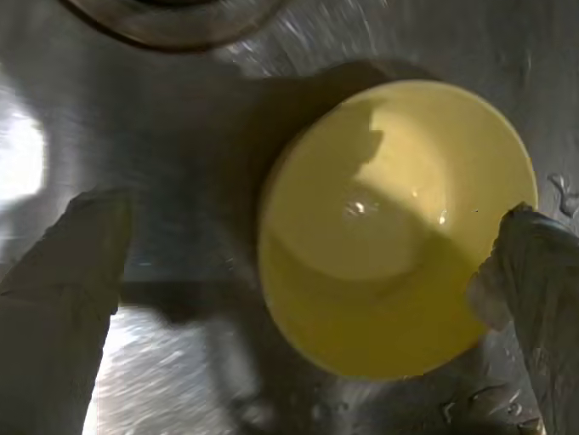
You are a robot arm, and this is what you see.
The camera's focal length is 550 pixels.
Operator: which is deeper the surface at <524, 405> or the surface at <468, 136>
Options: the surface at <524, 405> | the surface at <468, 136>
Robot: the surface at <524, 405>
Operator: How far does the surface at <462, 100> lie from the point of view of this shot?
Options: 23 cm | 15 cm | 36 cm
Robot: 23 cm
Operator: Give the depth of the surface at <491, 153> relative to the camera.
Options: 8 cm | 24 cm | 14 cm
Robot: 24 cm
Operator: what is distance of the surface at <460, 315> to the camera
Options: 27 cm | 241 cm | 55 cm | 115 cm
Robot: 27 cm
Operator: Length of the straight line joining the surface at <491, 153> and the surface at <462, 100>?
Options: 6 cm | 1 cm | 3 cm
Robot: 3 cm
